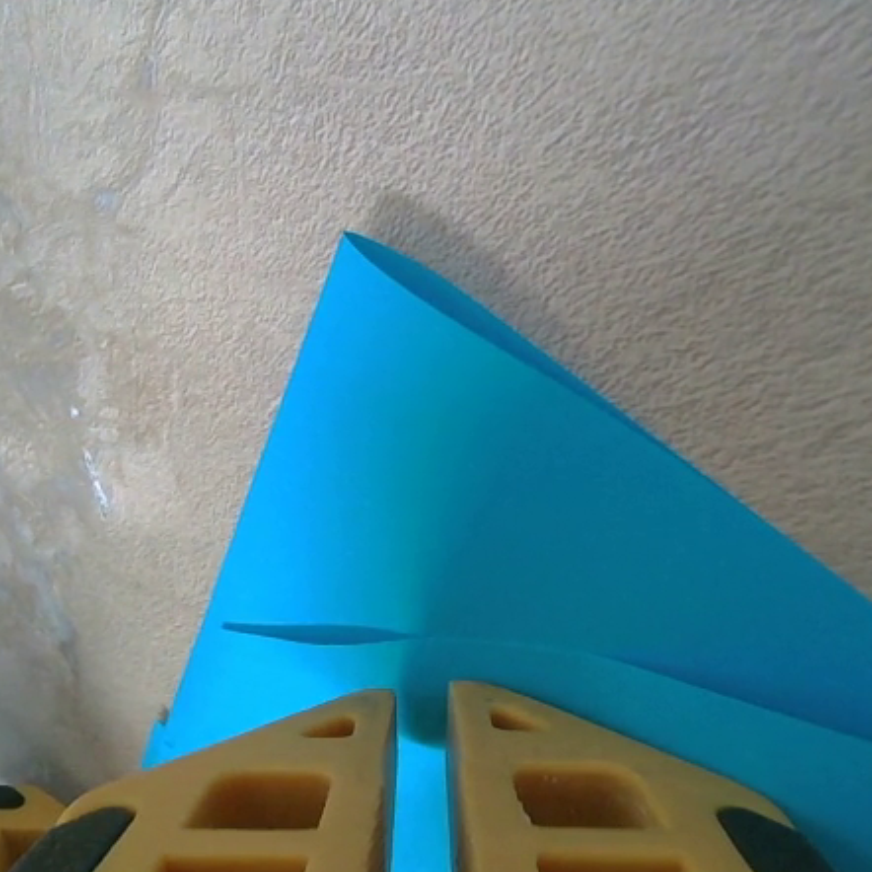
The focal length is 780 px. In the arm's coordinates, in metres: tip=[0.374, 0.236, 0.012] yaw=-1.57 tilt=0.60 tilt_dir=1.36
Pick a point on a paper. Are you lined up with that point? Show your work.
Paper: at (458, 517)
Going straight down, the gripper lands at: (427, 719)
Error right in the image ≈ 0.005 m
Error up in the image ≈ 0.029 m
Image right, in the arm's axes = (cos(yaw), sin(yaw)) = (cos(-1.57), sin(-1.57)) = (0.001, -1.000)
Image up, in the arm's axes = (-sin(yaw), cos(yaw)) = (1.000, 0.001)
Move = error right * image right + error up * image up = 0.005 * (0.001, -1.000) + 0.029 * (1.000, 0.001) = (0.029, -0.005) m
Goal = tip + move = (0.374, 0.236) + (0.029, -0.005) = (0.403, 0.231) m
Length of the move = sqrt(0.029^2 + (-0.005)^2) = 0.029 m
Lined up (within 0.02 m)? 0.029 >= 0.02, so no
